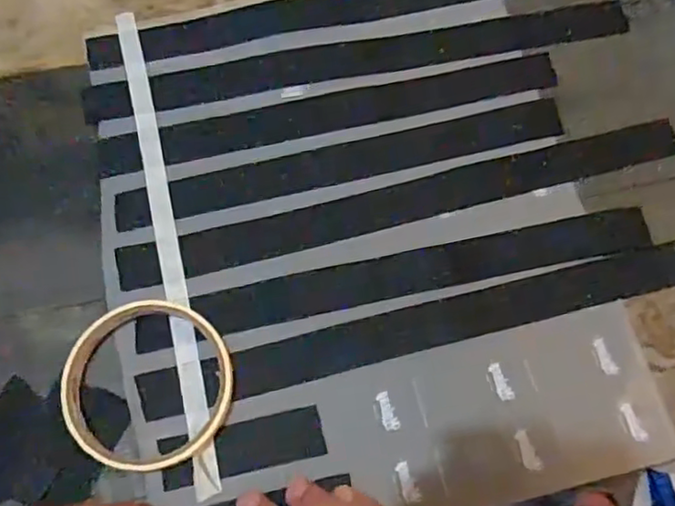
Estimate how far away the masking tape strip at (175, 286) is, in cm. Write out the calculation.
Edges: (129, 13), (209, 499)
Real span ≈ 28.3 cm
Apparent span = √((209 - 129)² + (499 - 13)²) = 493 px
Focal length ≈ 630 px
Depth = focal length · real span / apparent span = 630 · 28.3 / 493 = 36.2 cm
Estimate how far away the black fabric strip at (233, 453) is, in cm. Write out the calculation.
Edges: (161, 472), (323, 434)
Real span ≈ 8.6 cm
Apparent span = √((323 - 161)² + (472 - 434)²) = 166 px
Depth = focal length · real span / apparent span = 630 · 8.6 / 166 = 32.6 cm
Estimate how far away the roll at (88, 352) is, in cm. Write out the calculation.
Edges: (60, 386), (234, 386)
Real span ≈ 9.1 cm
Apparent span = 234 - 60 = 174 px
Depth = focal length · real span / apparent span = 630 · 9.1 / 174 = 32.9 cm
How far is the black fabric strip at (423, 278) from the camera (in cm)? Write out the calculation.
Edges: (135, 331), (645, 225)
Real span ≈ 29.6 cm
Apparent span = √((645 - 135)² + (331 - 225)²) = 521 px
Depth = focal length · real span / apparent span = 630 · 29.6 / 521 = 35.8 cm
